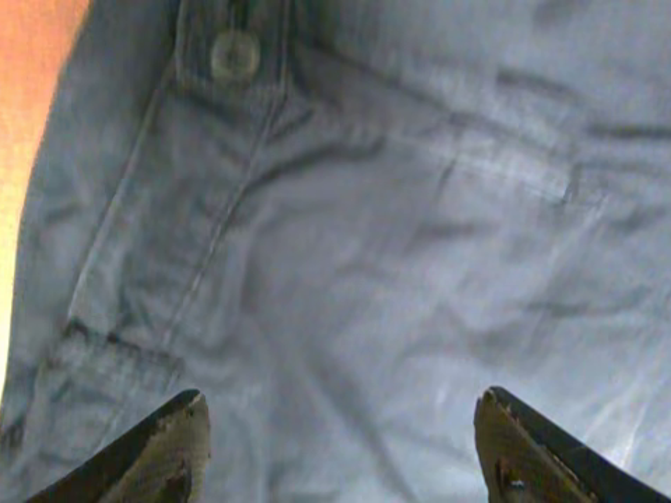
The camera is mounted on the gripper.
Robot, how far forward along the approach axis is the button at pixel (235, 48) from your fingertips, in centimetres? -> 11.3
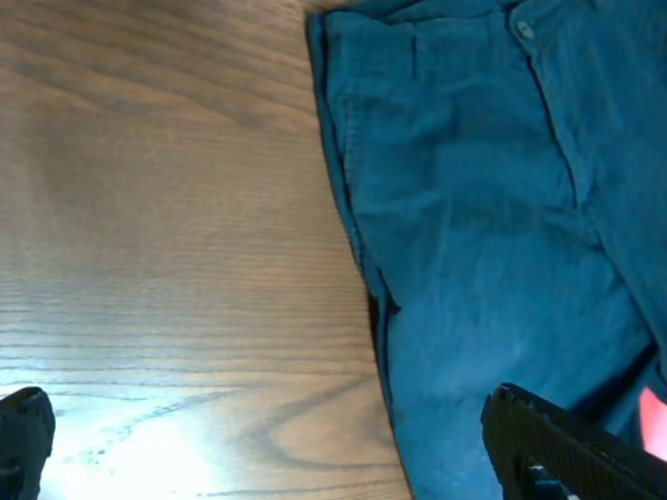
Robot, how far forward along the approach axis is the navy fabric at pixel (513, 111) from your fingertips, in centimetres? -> 31.2
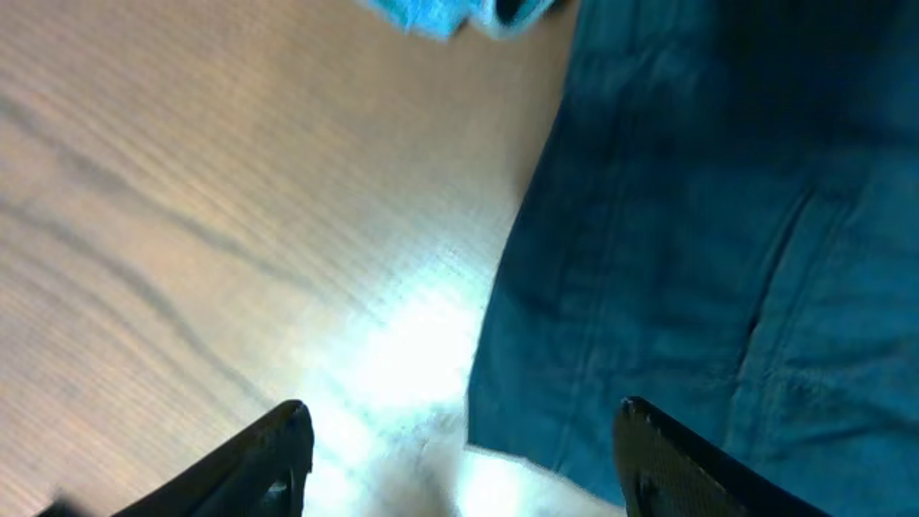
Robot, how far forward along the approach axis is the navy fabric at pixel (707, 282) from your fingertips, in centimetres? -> 9.3
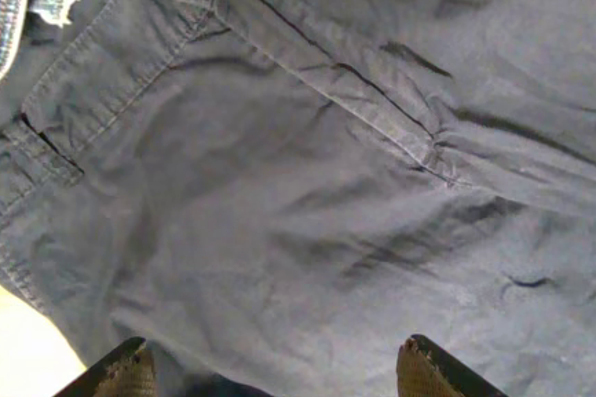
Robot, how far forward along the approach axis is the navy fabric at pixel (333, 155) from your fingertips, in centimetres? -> 16.8
